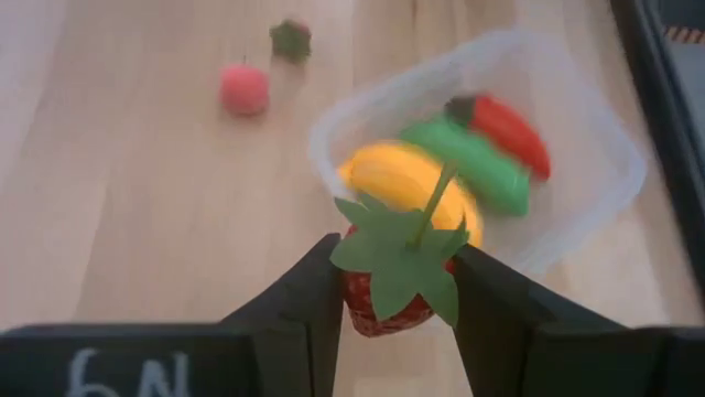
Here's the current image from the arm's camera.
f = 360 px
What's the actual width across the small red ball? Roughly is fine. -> 1 inch
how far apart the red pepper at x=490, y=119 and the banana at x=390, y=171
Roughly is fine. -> 3 inches
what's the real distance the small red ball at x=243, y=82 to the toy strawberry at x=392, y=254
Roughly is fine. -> 6 inches
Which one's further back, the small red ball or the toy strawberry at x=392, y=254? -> the small red ball
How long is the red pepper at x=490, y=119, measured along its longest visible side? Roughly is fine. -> 3 inches
